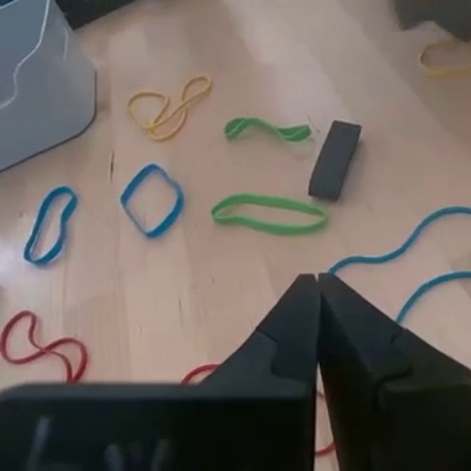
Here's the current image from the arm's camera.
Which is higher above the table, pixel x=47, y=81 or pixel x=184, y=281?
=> Pixel x=47, y=81.
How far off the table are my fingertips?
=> 11.9 centimeters.
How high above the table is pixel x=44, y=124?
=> 2.8 centimeters.
